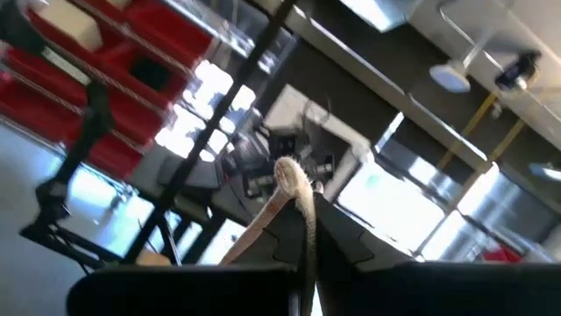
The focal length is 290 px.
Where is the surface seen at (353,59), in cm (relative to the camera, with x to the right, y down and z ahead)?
(78.5, -105.7, 299.7)

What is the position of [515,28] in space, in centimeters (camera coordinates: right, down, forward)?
(203.2, -112.0, 241.0)

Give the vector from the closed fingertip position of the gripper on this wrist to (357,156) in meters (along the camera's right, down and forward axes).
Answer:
(0.866, -0.043, 3.099)

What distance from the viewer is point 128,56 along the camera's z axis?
89.41 inches

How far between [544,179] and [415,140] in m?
1.733

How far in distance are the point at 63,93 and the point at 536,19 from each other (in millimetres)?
3805

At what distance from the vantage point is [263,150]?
0.521m

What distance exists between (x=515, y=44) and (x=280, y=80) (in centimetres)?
220.3

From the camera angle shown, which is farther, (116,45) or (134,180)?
(116,45)

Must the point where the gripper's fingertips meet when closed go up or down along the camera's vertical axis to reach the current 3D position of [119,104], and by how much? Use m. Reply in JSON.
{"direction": "up", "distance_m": 0.459}

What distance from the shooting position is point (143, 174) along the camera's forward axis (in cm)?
115.4

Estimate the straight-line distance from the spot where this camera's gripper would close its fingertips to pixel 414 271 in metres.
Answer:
0.069

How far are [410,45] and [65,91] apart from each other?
3.237 meters

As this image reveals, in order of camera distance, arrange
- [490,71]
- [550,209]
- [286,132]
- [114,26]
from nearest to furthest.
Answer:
[286,132] → [114,26] → [490,71] → [550,209]

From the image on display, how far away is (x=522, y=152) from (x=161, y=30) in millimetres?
4093

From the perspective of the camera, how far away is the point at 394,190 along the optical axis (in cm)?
350.0

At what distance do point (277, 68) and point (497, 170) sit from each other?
9.598 feet

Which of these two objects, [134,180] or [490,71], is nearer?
[134,180]

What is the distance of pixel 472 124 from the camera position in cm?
320.9

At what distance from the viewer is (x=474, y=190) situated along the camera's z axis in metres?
3.465

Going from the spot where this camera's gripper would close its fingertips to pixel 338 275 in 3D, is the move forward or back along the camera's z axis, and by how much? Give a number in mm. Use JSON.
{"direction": "back", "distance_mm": 42}

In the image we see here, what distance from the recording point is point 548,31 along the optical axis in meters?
2.310

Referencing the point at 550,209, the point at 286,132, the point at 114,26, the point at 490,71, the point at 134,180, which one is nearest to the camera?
the point at 286,132

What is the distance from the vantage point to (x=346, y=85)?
307.0cm

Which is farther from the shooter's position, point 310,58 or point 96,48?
point 310,58

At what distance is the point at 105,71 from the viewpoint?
2132 mm

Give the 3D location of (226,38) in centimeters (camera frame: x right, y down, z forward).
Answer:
(-50.3, -114.0, 266.8)
